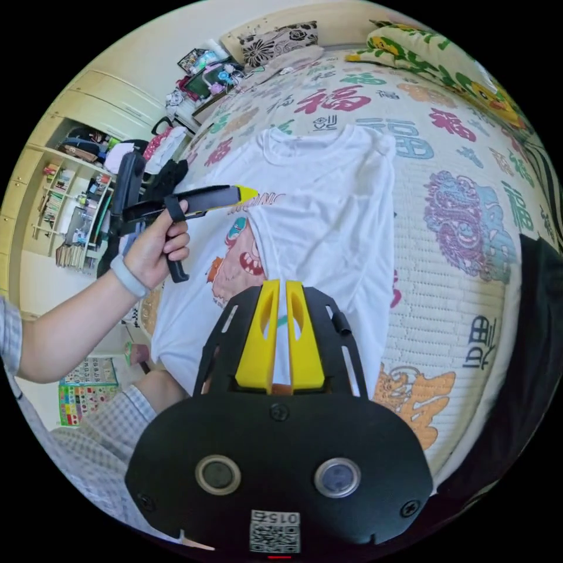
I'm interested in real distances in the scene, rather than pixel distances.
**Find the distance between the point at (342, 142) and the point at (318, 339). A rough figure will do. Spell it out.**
two hundred ninety-six millimetres

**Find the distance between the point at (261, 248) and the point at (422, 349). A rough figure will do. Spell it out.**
two hundred thirty-six millimetres

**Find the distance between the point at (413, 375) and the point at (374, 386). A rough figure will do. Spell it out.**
forty-five millimetres

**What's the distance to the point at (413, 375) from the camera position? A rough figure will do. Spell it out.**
one hundred twenty-five millimetres

